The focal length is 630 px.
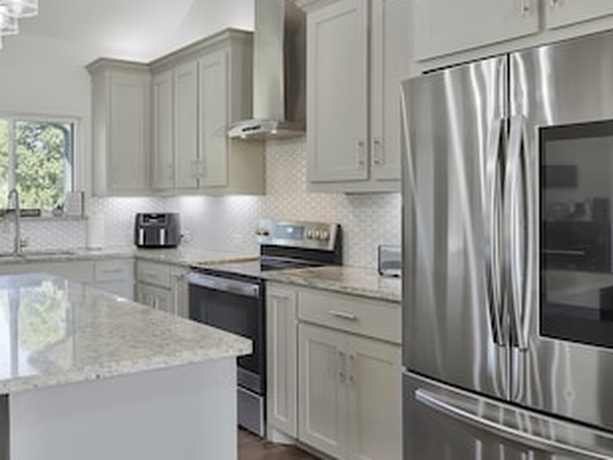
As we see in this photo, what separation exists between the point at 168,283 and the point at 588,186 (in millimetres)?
3099

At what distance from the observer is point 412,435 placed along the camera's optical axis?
2578 mm

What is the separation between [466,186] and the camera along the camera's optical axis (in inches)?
91.1

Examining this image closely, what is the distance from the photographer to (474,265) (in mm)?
2297

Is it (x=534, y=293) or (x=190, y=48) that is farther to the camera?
(x=190, y=48)

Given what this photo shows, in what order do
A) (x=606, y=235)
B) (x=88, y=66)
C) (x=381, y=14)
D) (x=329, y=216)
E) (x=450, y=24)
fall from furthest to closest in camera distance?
(x=88, y=66), (x=329, y=216), (x=381, y=14), (x=450, y=24), (x=606, y=235)

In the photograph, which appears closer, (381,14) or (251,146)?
(381,14)

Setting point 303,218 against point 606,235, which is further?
point 303,218

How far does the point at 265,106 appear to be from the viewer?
407 cm

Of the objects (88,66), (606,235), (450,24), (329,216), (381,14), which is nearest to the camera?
(606,235)

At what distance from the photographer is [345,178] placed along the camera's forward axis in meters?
3.47

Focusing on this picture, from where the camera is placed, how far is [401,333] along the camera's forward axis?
2.80 m

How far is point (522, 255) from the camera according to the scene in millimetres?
2167

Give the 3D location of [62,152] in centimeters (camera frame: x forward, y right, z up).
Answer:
(520, -213, 68)

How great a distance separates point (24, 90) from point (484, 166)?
4014 millimetres

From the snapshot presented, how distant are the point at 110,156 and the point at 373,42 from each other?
8.70ft

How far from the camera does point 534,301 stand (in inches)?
84.6

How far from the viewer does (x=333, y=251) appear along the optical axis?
13.1 ft

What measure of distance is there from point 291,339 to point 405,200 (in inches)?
46.9

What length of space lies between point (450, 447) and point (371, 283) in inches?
37.6

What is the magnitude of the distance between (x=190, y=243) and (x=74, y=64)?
73.3 inches

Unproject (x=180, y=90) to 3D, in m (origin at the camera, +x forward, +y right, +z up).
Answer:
(4.91, -1.02, 1.12)

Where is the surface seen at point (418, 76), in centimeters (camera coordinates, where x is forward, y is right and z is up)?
(250, 41, 58)
